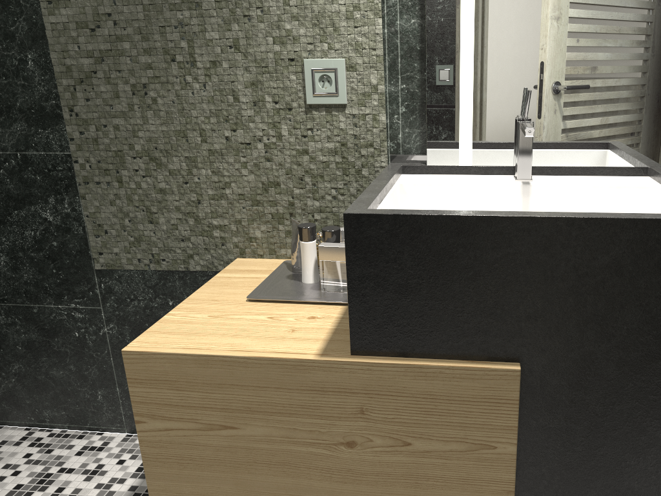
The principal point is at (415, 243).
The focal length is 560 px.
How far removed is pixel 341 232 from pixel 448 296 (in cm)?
56

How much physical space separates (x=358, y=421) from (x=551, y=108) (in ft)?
3.23

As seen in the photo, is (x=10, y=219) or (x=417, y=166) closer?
(x=417, y=166)

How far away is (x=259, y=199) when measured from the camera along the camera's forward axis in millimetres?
1810

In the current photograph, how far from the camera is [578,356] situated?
3.88 ft

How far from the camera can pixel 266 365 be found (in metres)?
1.25

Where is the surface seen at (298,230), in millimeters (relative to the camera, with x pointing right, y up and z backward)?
(-332, 39, -1609)

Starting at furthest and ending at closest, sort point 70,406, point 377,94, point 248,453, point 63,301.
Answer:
point 70,406
point 63,301
point 377,94
point 248,453

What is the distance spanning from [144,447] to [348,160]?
95 cm

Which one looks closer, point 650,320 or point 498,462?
point 650,320

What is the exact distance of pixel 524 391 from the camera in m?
1.22

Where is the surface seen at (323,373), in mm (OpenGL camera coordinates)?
(-201, -284, -1236)

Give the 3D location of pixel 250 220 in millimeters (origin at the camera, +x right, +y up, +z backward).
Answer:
(-535, 76, -1836)

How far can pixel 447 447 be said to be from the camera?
1257 millimetres

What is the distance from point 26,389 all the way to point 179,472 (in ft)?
3.97

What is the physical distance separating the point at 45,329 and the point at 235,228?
0.87 m

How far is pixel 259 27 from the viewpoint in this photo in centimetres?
165

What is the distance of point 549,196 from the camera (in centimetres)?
154

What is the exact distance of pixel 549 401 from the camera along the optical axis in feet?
4.00

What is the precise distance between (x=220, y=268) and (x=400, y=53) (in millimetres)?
925

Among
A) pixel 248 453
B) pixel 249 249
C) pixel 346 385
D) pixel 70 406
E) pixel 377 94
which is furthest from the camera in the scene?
pixel 70 406

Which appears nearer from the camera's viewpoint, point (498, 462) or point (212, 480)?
point (498, 462)

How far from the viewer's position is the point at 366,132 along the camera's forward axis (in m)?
1.71
